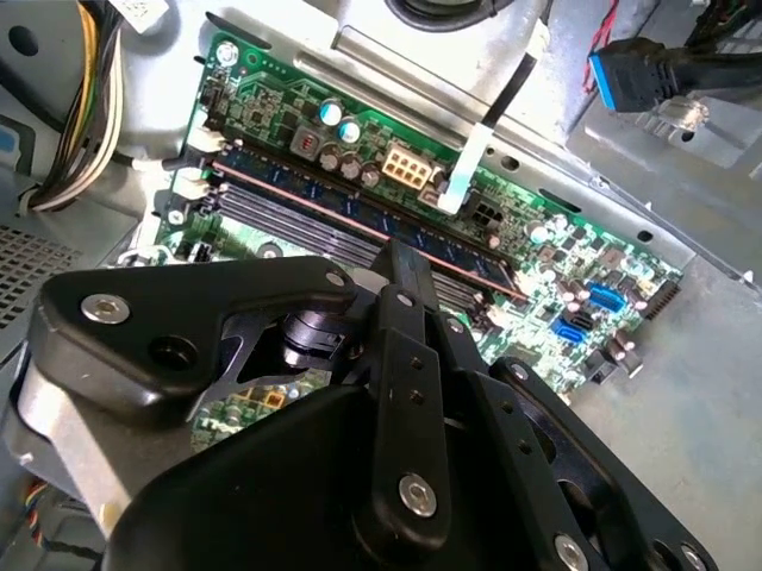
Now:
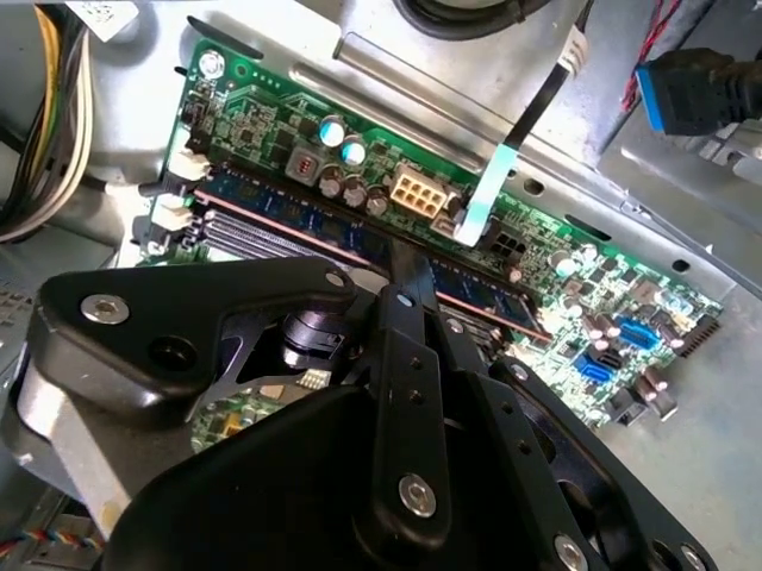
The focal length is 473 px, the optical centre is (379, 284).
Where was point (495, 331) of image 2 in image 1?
[478, 295]
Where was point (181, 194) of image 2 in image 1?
[200, 166]
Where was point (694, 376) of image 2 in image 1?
[659, 336]
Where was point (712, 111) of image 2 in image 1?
[649, 90]
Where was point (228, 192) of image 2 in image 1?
[240, 165]
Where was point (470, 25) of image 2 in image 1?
[451, 19]
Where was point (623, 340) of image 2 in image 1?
[594, 304]
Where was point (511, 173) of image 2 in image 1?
[489, 150]
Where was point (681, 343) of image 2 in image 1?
[645, 305]
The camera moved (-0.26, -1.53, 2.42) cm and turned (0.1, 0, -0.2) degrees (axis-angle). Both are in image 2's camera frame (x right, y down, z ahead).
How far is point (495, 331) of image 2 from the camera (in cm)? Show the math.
Same point in image 1: (478, 295)
Lens distortion: small
Without the rotation = (478, 295) rotated by (-0.1, 0, 0.2) degrees = (478, 296)
Disparity in y = 296 - 331 = -35 px
Pixels from centre = 296 - 284 = 12 px
Depth = (focal length · move down - pixels from centre · move ahead) / disparity = (473 · (-1.53) - 12 · 2.42) / (-35) = (-723.69 - 29.04) / (-35) = -752.73 / (-35) = 21.5 cm
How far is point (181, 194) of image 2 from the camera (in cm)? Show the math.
Same point in image 1: (200, 166)
Lens distortion: small
Without the rotation = (200, 166) rotated by (-0.1, 0, 0.2) degrees = (200, 166)
Disparity in y = 166 - 194 = -28 px
Pixels from centre = 166 - 284 = -118 px
Depth = (focal length · move down - pixels from centre · move ahead) / disparity = (473 · (-1.53) - (-118) · 2.42) / (-28) = (-723.69 - (-285.56)) / (-28) = -438.13 / (-28) = 15.6 cm
